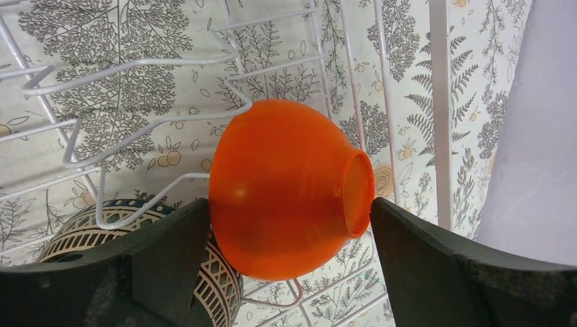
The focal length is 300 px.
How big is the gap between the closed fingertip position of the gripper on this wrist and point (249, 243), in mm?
28

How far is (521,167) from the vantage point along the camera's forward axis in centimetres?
34.9

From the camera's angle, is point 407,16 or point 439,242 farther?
point 407,16

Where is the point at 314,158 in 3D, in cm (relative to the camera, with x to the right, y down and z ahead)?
(1.1, -0.4, 14.1)

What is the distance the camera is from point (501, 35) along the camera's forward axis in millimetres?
315

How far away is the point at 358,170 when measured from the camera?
15.8 centimetres

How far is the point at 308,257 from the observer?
146 millimetres

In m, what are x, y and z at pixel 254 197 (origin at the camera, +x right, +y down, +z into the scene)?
(-0.017, 0.014, 0.137)

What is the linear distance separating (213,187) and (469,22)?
1.002 ft

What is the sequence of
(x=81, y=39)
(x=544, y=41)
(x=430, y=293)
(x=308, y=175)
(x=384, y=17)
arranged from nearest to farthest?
(x=430, y=293)
(x=308, y=175)
(x=81, y=39)
(x=384, y=17)
(x=544, y=41)

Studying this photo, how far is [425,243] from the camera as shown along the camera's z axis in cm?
8.7

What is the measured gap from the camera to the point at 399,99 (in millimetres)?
283

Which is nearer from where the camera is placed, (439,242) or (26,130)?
(439,242)

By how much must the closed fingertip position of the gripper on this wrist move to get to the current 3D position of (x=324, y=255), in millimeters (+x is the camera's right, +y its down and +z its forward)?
(18, 27, 2)

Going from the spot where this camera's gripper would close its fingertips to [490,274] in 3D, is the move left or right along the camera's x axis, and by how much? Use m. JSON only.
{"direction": "right", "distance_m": 0.041}

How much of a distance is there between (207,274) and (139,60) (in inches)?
5.57

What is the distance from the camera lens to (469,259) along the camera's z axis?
6.9cm

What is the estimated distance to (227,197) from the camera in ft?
0.46

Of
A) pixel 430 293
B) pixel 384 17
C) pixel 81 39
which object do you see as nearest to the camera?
pixel 430 293

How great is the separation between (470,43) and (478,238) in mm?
260

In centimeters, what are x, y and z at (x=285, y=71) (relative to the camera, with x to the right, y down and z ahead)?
(-0.5, -7.5, 23.0)

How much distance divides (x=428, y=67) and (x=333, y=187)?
215 mm

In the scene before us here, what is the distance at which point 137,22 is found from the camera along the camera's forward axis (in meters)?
0.18

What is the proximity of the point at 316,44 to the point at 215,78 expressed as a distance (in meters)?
0.09

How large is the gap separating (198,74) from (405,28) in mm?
188

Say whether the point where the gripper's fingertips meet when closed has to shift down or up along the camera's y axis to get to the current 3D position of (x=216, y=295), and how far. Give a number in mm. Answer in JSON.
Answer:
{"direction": "down", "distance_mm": 45}

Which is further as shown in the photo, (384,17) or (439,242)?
(384,17)
